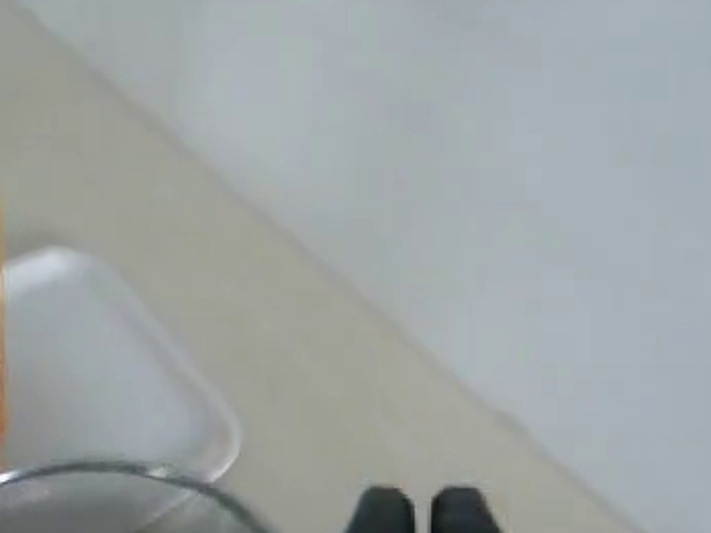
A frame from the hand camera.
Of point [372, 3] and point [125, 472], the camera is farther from point [372, 3].
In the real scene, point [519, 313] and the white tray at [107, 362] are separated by 0.257m, point to point.
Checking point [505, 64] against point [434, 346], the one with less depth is point [505, 64].
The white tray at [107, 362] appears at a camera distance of 0.638m.
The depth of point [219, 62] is 0.725m.
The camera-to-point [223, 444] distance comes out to 0.613m.
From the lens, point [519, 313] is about 0.617m away.
